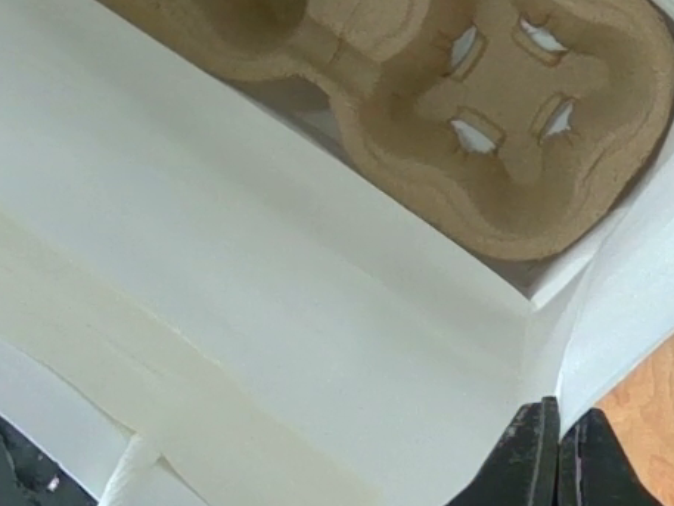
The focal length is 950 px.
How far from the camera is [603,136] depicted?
0.336 meters

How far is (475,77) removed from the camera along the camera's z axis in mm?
353

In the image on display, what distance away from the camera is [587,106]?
0.341 m

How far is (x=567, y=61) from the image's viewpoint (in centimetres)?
34.1

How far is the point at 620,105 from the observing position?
13.10 inches

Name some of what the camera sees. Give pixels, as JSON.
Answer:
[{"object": "brown pulp two-cup carrier", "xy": [369, 9]}]
